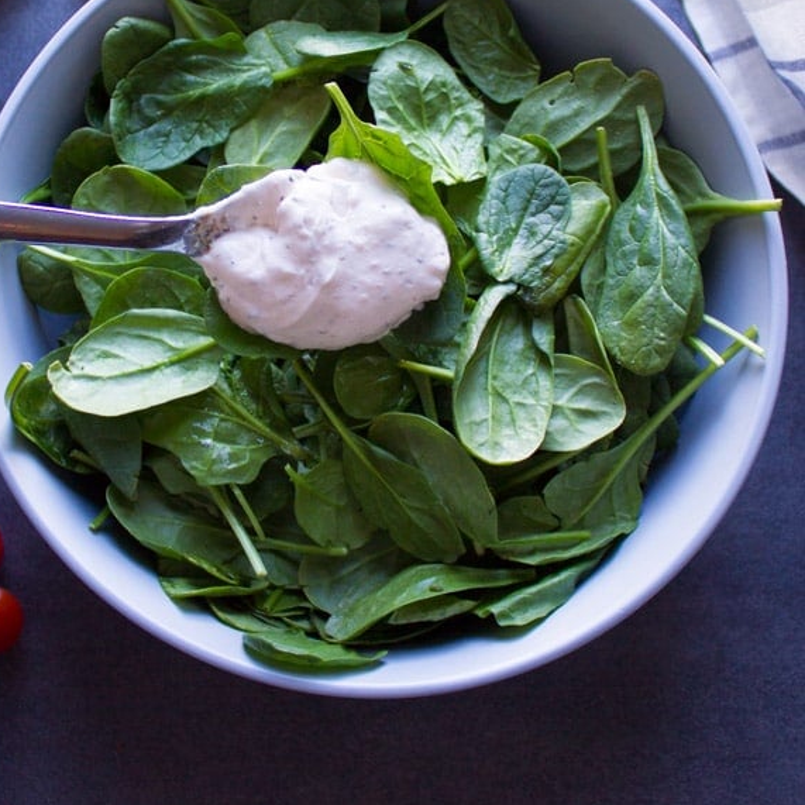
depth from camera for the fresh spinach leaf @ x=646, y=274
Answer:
66.8 centimeters.
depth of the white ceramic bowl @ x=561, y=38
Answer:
71.7 centimeters.
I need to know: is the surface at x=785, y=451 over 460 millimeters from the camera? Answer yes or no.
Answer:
Yes.
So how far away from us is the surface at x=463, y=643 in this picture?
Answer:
66.4 centimeters.
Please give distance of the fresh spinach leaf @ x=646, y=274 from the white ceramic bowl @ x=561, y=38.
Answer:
10.5 centimeters.
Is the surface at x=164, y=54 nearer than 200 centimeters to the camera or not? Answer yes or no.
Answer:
Yes.
